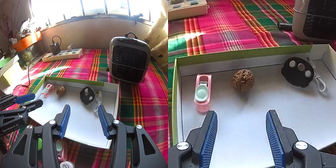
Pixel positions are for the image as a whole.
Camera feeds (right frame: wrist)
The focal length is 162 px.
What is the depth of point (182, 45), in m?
0.268
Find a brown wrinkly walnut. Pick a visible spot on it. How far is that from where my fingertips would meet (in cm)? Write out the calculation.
Where the fingertips would meet: at (240, 115), depth: about 13.1 cm
Brown wrinkly walnut: at (243, 80), depth: about 19.3 cm
Forward = object depth - fingertip depth = 19.3 - 13.1 = 6.2 cm
Right of the fingertips: about 0.3 cm
Down from the fingertips: about -2.7 cm
Distance = sqrt(forward^2 + right^2 + down^2) = sqrt(6.2^2 + 0.3^2 + (-2.7)^2) = 6.8 cm
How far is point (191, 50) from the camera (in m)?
0.259
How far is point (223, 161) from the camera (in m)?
0.147
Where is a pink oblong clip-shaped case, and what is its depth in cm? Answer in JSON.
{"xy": [203, 91], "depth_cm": 17.7}
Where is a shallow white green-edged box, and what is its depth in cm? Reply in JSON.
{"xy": [293, 121], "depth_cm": 18.4}
